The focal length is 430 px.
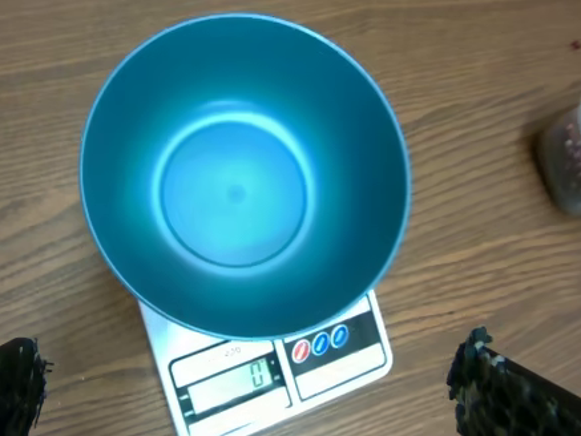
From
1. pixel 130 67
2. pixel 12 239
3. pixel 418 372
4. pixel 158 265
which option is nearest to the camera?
pixel 130 67

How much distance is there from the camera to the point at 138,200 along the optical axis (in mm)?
242

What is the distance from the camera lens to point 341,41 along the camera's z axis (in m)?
0.362

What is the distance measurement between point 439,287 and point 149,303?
23.8 cm

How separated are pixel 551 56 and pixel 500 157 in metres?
0.126

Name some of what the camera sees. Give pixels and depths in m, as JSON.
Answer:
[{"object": "scale", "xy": [339, 350], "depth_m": 0.296}]

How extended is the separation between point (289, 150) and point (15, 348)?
0.222 metres

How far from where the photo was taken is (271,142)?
11.15 inches

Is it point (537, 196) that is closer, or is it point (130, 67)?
point (130, 67)

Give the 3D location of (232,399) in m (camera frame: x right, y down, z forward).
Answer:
(-0.037, 0.114, 0.271)

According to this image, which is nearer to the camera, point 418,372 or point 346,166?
point 346,166

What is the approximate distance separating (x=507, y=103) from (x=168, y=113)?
1.005 feet

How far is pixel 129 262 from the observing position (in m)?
0.206

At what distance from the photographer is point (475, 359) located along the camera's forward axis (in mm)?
94

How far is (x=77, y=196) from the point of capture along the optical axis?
281 millimetres

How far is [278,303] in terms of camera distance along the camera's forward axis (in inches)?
9.45

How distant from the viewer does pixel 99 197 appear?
0.201 metres

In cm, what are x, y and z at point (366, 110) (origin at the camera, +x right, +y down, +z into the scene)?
(4.2, -6.1, 24.8)
